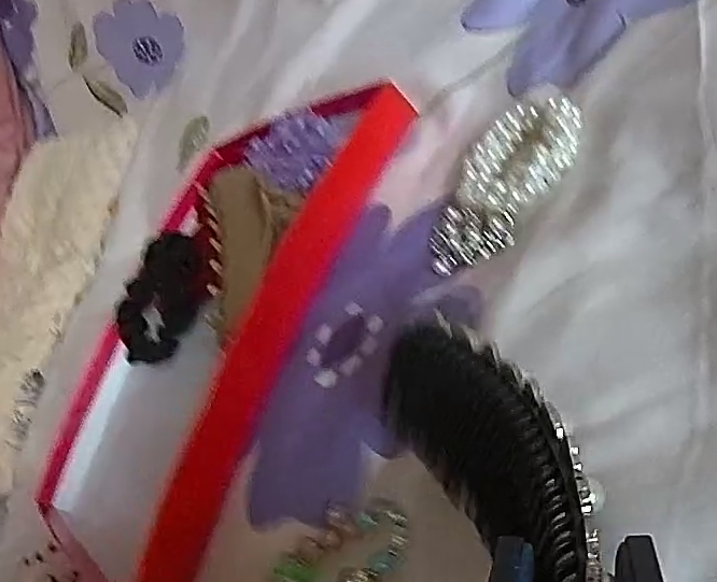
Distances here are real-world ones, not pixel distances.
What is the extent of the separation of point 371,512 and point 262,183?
0.19 meters

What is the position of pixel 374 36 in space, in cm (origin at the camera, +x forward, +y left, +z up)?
(41.6, -0.1, 16.6)

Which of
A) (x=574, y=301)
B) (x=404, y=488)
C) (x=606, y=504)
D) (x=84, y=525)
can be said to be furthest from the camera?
(x=84, y=525)

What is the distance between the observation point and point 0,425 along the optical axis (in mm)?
585

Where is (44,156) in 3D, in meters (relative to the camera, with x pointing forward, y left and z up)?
(0.812, 0.432, 0.186)

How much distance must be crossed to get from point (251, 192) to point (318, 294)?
78 millimetres

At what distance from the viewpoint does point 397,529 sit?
0.20m

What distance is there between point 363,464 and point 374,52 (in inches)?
10.75

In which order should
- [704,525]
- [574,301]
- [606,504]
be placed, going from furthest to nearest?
[574,301] > [606,504] > [704,525]

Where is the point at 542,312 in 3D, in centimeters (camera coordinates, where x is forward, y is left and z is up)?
(19.6, -5.6, -0.6)

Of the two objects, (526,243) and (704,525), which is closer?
(704,525)

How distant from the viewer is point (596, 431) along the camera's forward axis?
0.15 metres

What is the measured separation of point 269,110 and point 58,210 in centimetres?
39.1

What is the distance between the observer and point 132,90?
2.536 feet

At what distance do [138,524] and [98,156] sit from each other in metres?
0.51

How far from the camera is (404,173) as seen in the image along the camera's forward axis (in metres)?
0.34

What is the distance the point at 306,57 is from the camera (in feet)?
1.51

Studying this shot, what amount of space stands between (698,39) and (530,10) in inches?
4.99

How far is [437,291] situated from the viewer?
25.7cm

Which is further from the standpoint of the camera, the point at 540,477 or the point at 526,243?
the point at 526,243

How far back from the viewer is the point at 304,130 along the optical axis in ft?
1.23

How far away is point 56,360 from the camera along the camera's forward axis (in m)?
0.63
